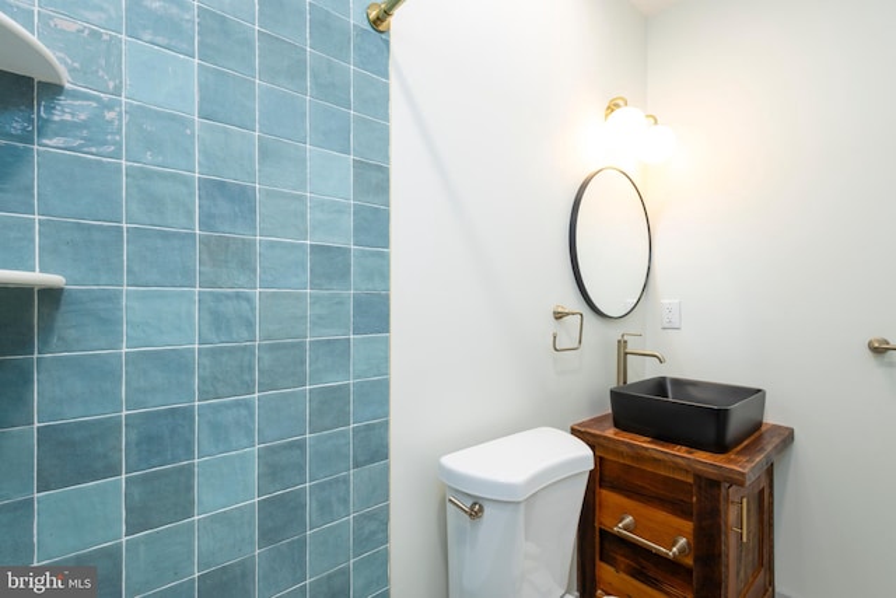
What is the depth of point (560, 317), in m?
1.50
